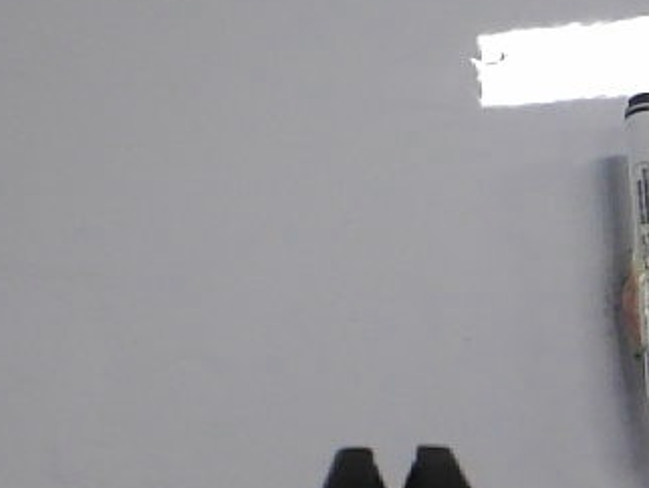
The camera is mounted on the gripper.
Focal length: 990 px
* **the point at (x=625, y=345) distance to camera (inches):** 14
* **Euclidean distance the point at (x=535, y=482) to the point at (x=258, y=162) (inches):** 6
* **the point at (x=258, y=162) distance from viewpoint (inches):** 15
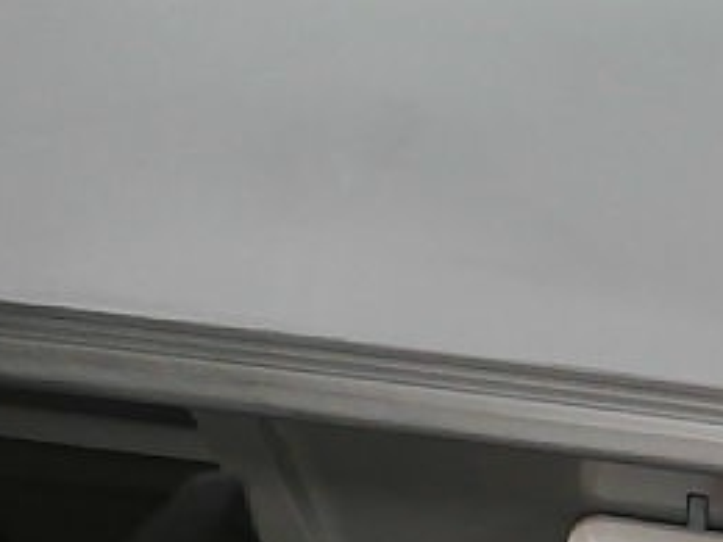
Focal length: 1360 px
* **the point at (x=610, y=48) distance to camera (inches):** 10
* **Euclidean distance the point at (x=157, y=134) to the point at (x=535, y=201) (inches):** 3
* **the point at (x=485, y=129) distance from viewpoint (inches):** 11
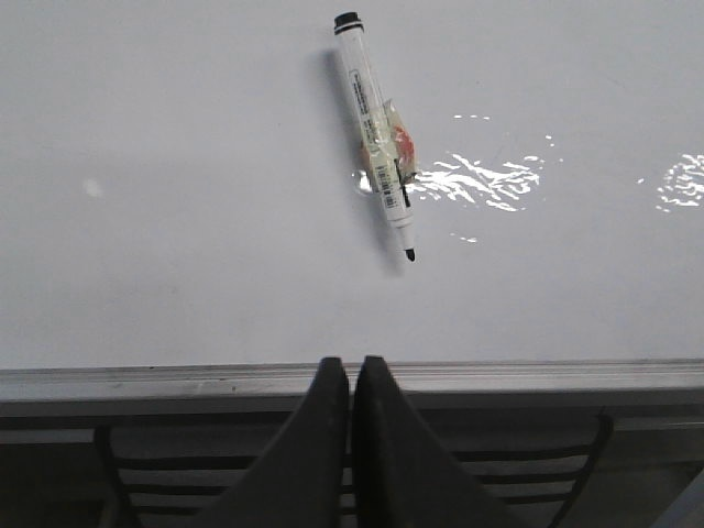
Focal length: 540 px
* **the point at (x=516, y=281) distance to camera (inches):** 13
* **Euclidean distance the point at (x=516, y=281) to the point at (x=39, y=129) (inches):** 11
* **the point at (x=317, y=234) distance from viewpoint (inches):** 12
